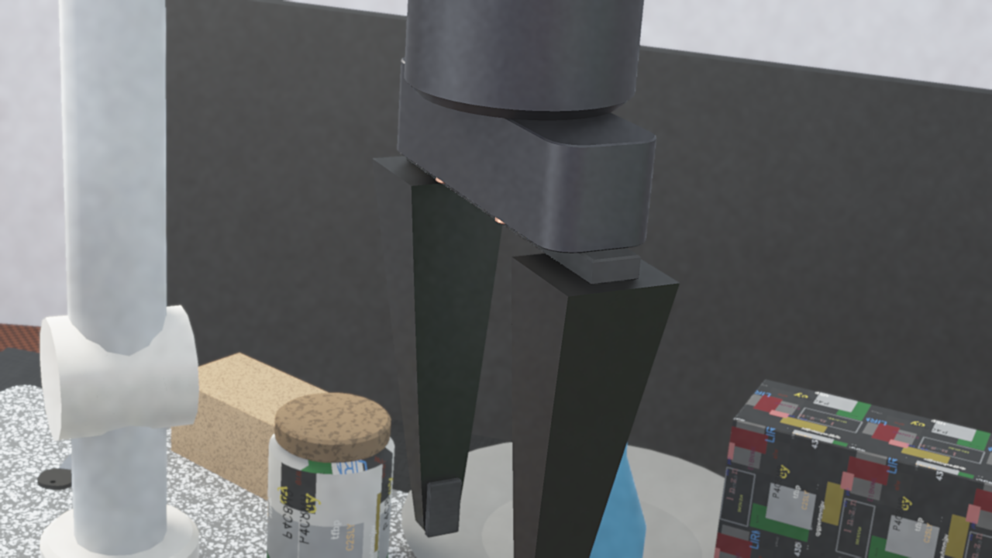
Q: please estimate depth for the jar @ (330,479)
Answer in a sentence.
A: I'd estimate 0.914 m.
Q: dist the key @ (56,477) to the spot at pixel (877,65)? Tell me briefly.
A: About 2.676 m.
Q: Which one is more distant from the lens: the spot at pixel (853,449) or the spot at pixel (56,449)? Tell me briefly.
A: the spot at pixel (56,449)
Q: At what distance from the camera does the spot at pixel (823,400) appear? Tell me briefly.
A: Roughly 0.815 m.
